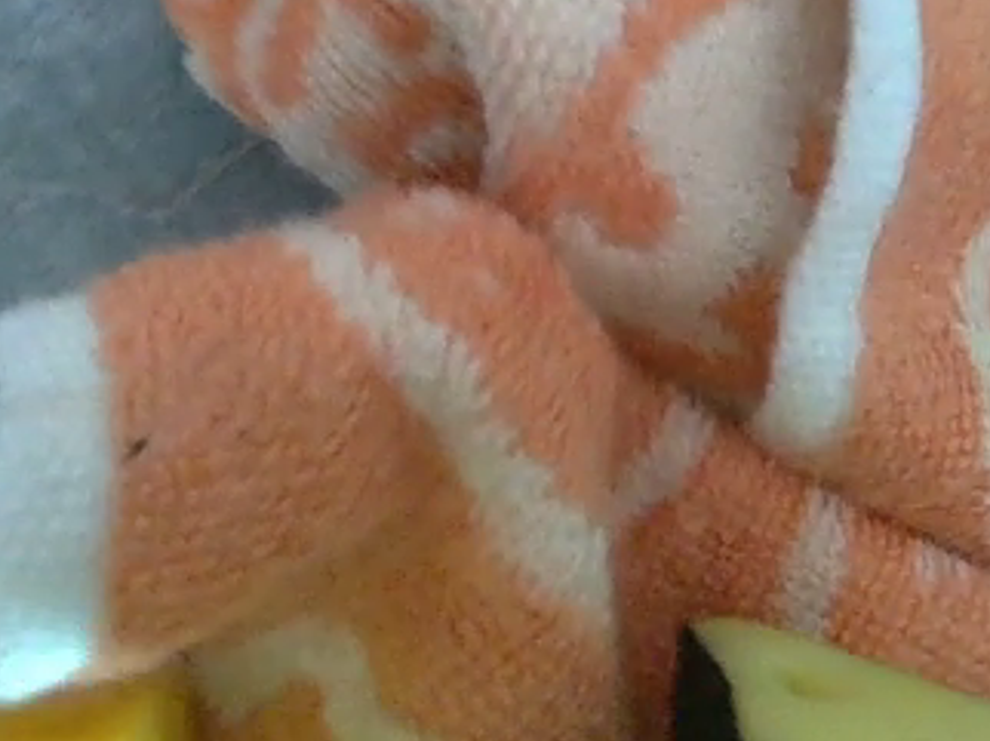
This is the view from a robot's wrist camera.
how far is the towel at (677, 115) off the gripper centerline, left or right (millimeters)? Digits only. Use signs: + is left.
-16
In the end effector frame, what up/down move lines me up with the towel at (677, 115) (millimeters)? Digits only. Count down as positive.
-45
